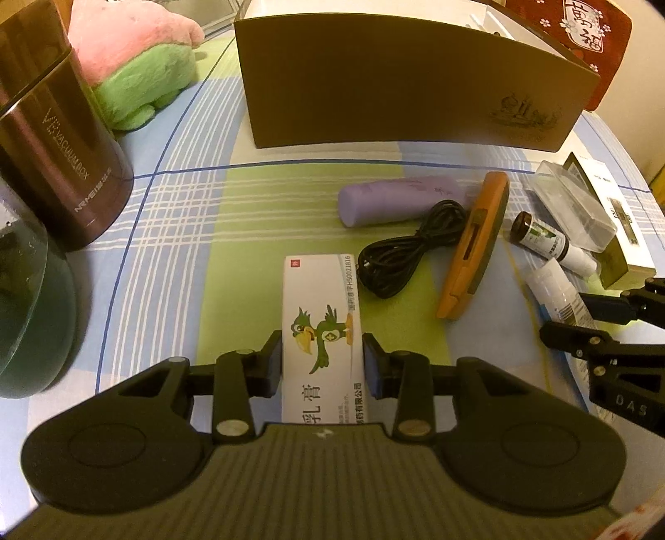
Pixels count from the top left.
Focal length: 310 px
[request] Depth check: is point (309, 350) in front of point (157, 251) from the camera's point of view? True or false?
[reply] True.
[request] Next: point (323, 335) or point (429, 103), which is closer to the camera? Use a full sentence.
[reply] In this photo, of point (323, 335) and point (429, 103), the one closer to the camera is point (323, 335).
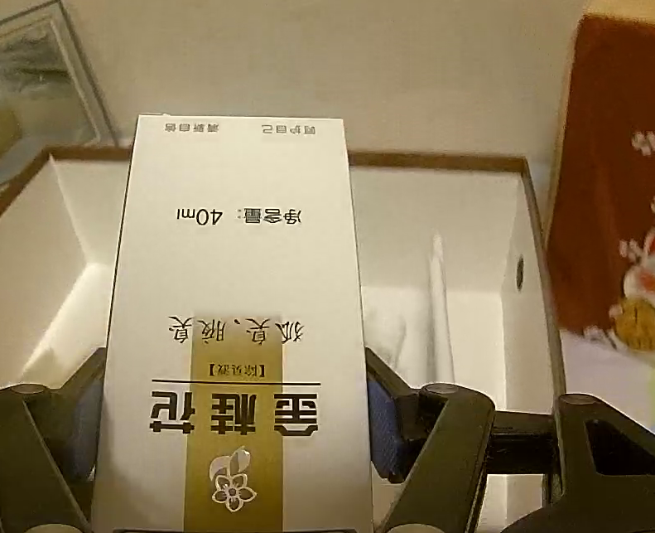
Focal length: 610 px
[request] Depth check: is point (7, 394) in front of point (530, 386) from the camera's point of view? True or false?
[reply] True.
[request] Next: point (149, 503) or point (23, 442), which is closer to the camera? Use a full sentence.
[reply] In this photo, of point (149, 503) and point (23, 442), the one closer to the camera is point (23, 442).
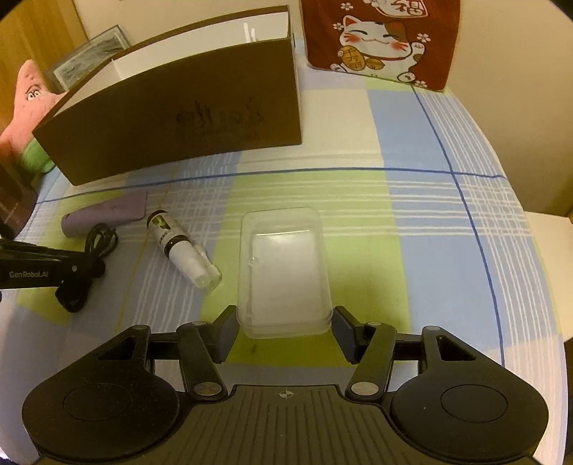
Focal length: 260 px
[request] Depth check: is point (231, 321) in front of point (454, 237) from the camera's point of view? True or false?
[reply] True.
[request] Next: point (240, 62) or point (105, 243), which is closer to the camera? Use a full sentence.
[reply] In this photo, of point (240, 62) and point (105, 243), the one closer to the camera is point (240, 62).
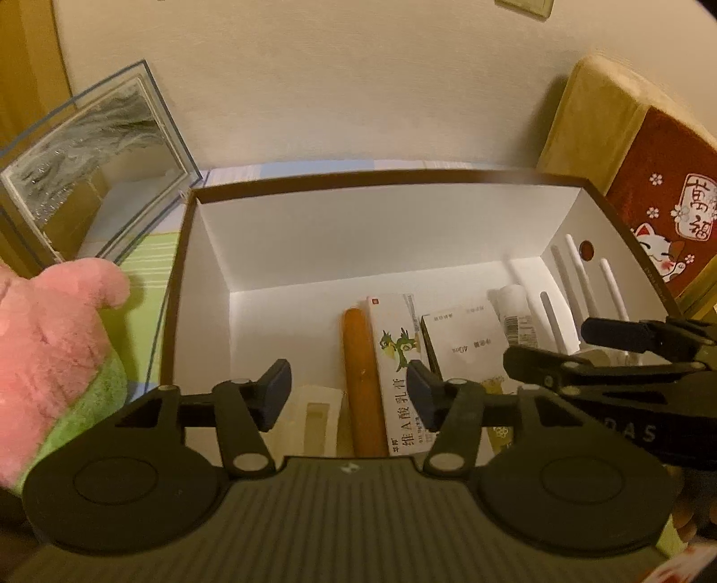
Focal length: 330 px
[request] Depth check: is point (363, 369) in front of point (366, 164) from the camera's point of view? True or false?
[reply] True.
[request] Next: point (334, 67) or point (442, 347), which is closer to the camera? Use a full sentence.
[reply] In this photo, of point (334, 67) and point (442, 347), the one closer to the camera is point (442, 347).
